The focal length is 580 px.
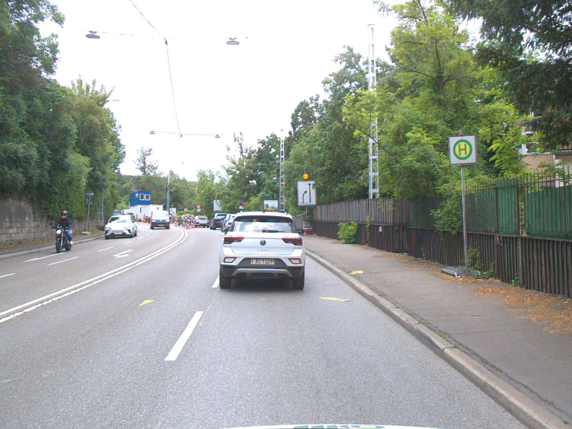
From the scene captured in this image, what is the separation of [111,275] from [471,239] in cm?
872

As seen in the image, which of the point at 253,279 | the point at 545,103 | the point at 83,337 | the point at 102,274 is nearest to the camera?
the point at 545,103

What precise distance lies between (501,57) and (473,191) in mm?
5080

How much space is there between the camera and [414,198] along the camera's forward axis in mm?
17463

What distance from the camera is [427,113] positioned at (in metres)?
16.9

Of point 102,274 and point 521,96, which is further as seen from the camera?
point 102,274

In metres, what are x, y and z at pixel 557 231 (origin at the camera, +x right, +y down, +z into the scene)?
(4.47, 0.27, 9.36)

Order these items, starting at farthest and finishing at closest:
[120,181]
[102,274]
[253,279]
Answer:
[120,181], [102,274], [253,279]

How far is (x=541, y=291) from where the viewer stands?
976 centimetres

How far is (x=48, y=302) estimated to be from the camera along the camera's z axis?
399 inches

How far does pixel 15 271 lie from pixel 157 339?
11.7 m

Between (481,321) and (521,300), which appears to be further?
(521,300)

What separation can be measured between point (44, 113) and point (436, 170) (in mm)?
20797

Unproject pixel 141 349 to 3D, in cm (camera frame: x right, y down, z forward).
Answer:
(-166, 147, 670)

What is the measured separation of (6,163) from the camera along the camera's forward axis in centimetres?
2422

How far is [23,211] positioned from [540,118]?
27.2 metres

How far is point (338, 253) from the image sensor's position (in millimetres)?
20897

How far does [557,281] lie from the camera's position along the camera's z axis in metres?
9.33

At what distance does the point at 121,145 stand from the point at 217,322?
178ft

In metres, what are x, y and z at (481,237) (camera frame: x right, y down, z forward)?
(4.28, 0.48, 12.46)

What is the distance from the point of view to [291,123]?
74.7 meters

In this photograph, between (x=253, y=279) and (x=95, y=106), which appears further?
(x=95, y=106)

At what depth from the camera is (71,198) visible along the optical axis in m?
36.5
